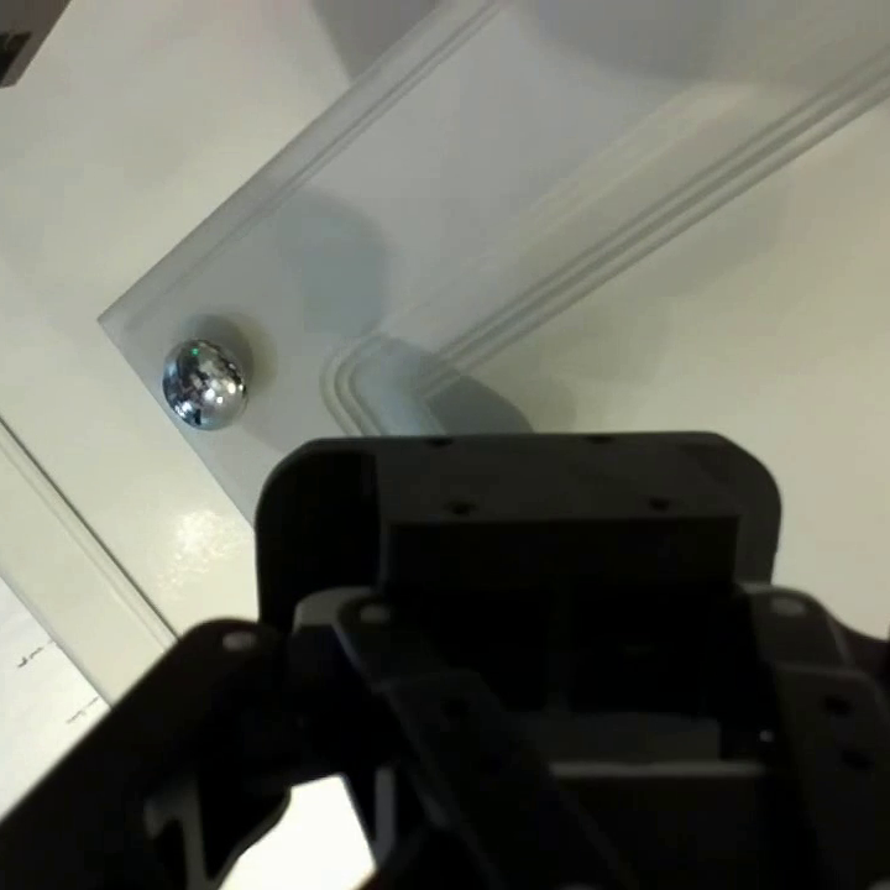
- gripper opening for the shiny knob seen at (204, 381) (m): 0.033
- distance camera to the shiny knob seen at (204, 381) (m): 0.323
